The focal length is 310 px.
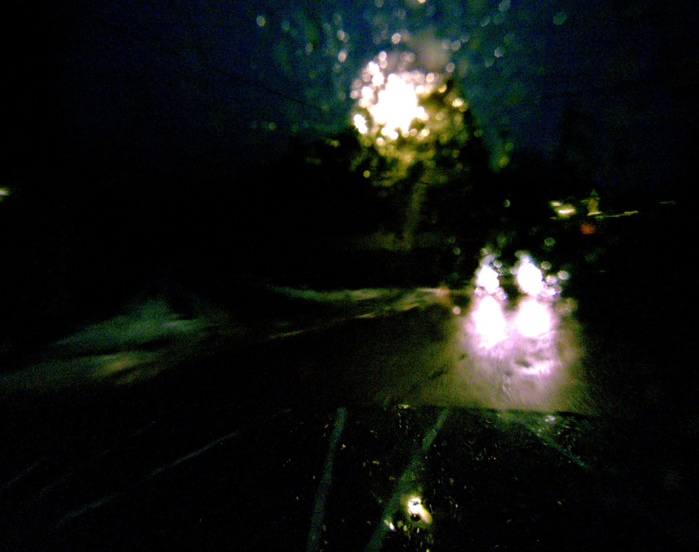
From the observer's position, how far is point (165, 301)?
11256mm

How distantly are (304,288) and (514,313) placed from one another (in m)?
7.84

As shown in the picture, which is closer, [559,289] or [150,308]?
[150,308]

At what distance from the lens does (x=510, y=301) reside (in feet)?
32.6

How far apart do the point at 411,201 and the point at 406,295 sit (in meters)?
4.04

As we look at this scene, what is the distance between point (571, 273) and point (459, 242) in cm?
710

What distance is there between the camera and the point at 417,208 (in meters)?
12.6

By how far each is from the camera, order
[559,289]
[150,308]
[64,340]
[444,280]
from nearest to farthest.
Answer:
1. [64,340]
2. [150,308]
3. [559,289]
4. [444,280]

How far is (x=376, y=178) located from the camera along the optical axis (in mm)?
14816

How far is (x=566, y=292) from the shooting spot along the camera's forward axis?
436 inches

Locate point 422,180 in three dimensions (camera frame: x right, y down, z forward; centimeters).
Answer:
(307, -402, 1281)

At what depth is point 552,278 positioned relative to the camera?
427 inches

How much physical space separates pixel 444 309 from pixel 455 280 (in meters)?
6.69

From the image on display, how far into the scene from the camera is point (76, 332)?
5700 mm

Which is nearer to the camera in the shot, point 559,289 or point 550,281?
point 550,281

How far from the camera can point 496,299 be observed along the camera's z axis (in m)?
10.3

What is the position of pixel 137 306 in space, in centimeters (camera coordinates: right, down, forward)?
(-635, 91, 931)

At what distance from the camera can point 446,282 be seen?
46.9 ft

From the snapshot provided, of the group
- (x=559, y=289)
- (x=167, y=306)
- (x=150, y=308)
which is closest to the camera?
(x=150, y=308)

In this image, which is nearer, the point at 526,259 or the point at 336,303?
the point at 336,303

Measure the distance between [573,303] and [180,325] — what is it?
10.7 metres

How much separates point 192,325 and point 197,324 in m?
0.14

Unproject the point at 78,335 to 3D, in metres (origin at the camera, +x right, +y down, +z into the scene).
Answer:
(-4.85, 1.06, 5.58)
